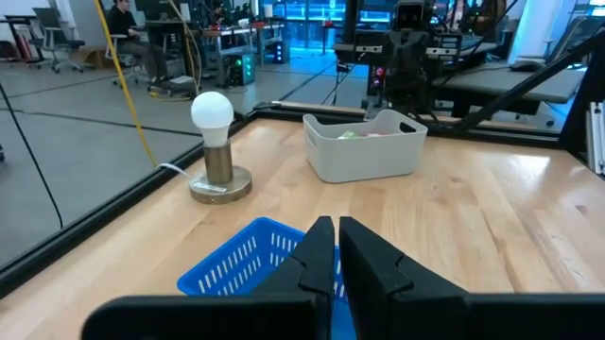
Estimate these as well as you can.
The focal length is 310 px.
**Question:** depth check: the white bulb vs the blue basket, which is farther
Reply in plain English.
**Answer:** Of the white bulb and the blue basket, the one with the larger depth is the white bulb.

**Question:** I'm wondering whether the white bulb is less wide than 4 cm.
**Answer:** No.

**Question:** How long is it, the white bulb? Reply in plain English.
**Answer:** Tip to tip, the white bulb measures about 8.4 cm.

